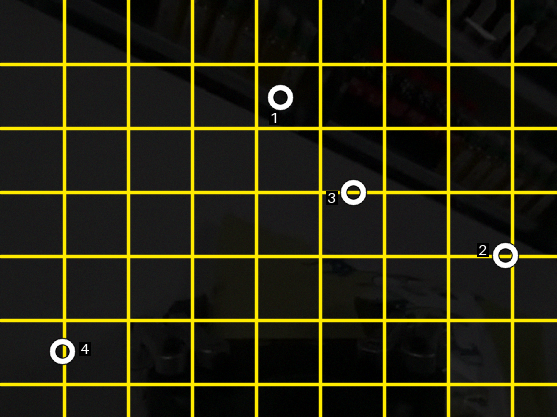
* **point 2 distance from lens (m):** 0.637
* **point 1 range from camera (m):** 1.055
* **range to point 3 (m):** 0.522
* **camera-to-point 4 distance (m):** 0.160
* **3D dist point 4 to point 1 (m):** 0.976
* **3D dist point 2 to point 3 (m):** 0.314
